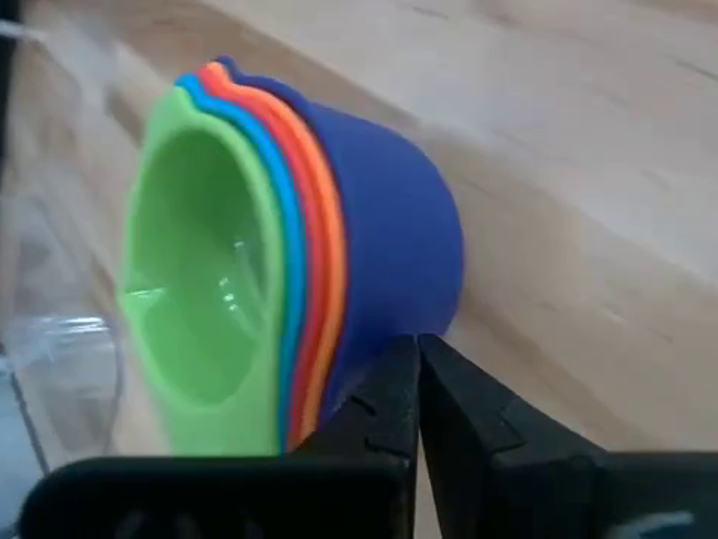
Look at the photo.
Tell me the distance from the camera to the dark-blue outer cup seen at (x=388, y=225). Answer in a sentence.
The dark-blue outer cup seen at (x=388, y=225) appears at a camera distance of 109 millimeters.
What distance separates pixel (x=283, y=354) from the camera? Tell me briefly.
In camera coordinates, pixel (x=283, y=354) has a depth of 96 millimeters.
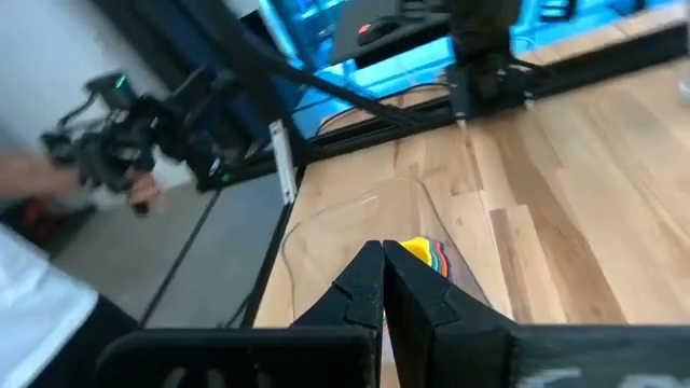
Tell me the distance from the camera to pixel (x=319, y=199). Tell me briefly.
Pixel (x=319, y=199) appears at a camera distance of 611 millimeters.
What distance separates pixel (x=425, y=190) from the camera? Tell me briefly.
In camera coordinates, pixel (x=425, y=190) has a depth of 521 millimeters.
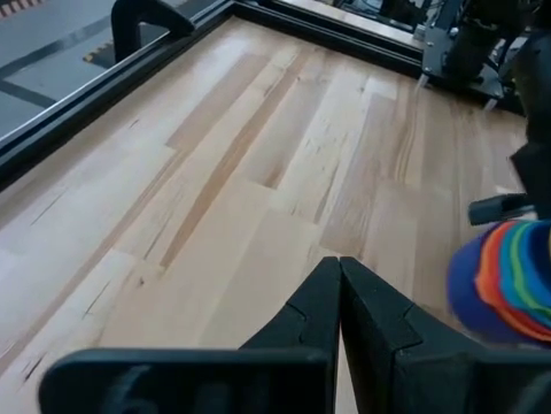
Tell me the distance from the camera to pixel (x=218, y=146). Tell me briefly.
Pixel (x=218, y=146) appears at a camera distance of 370 millimeters.
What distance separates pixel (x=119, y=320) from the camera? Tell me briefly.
In camera coordinates, pixel (x=119, y=320) has a depth of 241 millimeters.
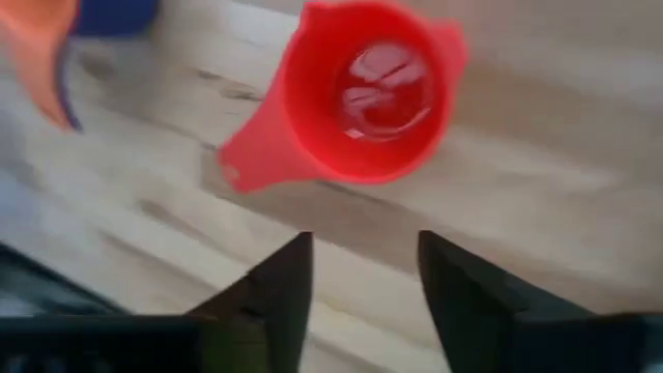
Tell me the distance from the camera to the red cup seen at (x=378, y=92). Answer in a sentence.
The red cup seen at (x=378, y=92) appears at a camera distance of 183 millimeters.
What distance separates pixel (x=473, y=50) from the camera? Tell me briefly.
In camera coordinates, pixel (x=473, y=50) has a depth of 161 millimeters.
